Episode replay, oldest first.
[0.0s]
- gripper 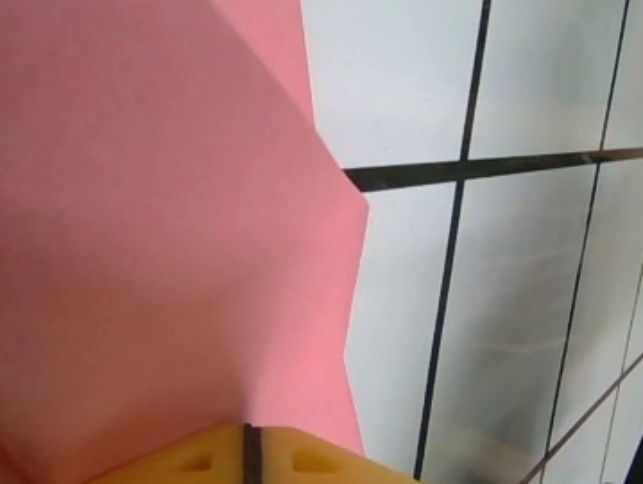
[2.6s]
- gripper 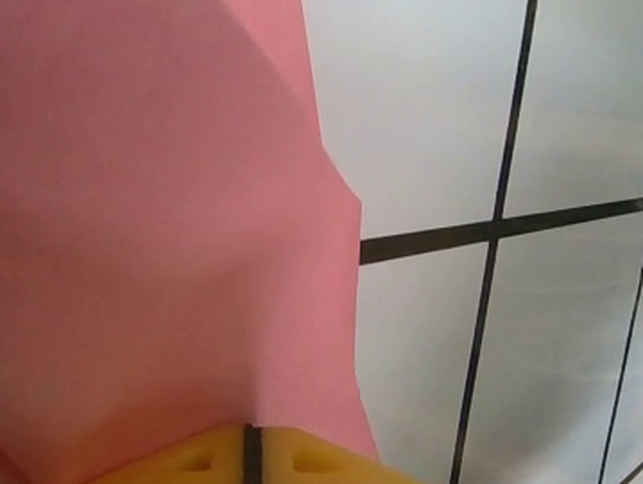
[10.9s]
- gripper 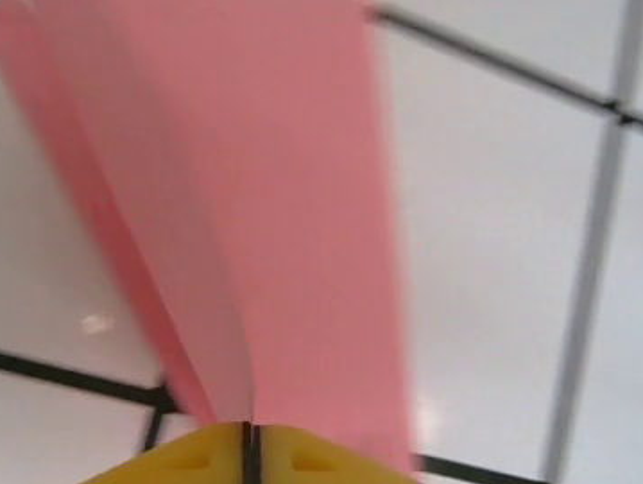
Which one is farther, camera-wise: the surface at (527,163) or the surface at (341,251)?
The surface at (527,163) is further.
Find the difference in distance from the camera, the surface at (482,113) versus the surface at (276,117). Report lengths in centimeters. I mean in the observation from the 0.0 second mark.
The surface at (482,113) sits 5.5cm further back.
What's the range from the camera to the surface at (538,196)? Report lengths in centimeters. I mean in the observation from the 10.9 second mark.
The camera is 18.6cm from the surface at (538,196).
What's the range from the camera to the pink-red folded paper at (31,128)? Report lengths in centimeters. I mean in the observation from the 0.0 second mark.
Depth: 6.0cm.
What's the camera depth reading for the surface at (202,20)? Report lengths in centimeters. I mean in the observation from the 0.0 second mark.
It's roughly 7.5cm from the lens.
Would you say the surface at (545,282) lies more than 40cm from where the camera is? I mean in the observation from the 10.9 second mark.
Nope.
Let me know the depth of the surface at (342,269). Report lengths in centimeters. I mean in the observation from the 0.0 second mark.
The depth is 11.0cm.
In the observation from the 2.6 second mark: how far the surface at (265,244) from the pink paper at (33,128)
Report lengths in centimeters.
My estimate is 3.5cm.
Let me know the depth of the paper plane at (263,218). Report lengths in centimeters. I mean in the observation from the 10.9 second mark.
14.9cm from the camera.
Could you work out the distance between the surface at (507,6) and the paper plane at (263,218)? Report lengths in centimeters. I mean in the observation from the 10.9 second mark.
Looks like 8.9cm.
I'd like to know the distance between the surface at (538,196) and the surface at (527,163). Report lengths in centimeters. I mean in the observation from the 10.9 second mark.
Around 0.9cm, point to point.
